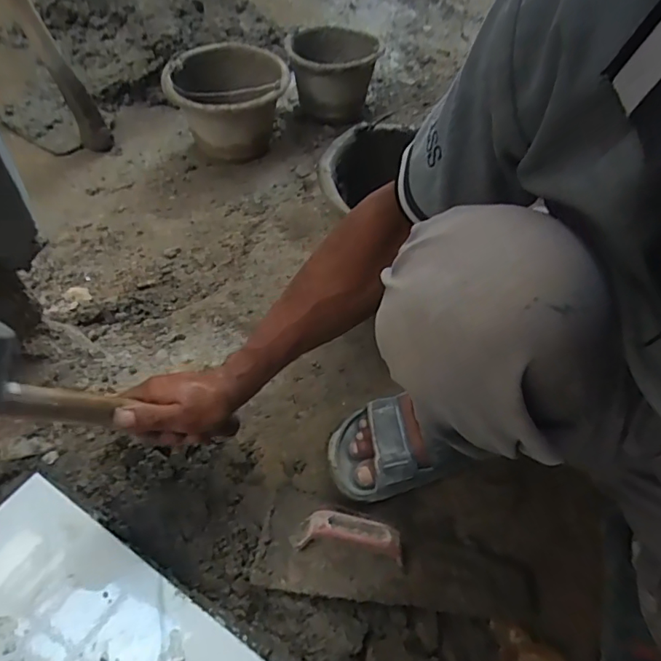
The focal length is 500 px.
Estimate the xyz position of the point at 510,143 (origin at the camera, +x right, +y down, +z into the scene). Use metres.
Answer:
(0.099, -0.103, 0.274)

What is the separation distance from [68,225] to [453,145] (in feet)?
2.89

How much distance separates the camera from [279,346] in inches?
18.53

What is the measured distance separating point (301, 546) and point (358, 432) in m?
0.15

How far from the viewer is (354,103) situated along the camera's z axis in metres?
1.22

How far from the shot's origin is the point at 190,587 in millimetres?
505

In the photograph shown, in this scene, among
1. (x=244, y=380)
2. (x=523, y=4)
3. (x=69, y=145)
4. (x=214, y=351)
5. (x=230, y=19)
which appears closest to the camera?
(x=523, y=4)

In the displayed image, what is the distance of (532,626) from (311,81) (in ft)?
3.72

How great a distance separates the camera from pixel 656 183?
0.20m

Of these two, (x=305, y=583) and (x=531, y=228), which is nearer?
(x=531, y=228)

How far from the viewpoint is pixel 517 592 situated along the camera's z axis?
0.54 metres

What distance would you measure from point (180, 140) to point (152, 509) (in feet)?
3.04

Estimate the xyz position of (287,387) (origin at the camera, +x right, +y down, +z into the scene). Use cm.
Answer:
(-5.7, 7.5, 65.5)

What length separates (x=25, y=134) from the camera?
113.0 centimetres

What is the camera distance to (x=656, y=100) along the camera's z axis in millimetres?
201

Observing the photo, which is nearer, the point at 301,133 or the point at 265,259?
the point at 265,259

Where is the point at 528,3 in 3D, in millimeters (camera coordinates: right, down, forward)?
(91, -151, 232)

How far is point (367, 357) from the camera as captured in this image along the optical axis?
0.70m

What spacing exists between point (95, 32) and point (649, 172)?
1522 millimetres

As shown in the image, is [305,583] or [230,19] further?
[230,19]

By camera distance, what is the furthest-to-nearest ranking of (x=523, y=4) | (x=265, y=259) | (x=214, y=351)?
(x=265, y=259), (x=214, y=351), (x=523, y=4)

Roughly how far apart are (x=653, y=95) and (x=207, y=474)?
1.699ft

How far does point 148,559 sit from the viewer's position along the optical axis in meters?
0.50
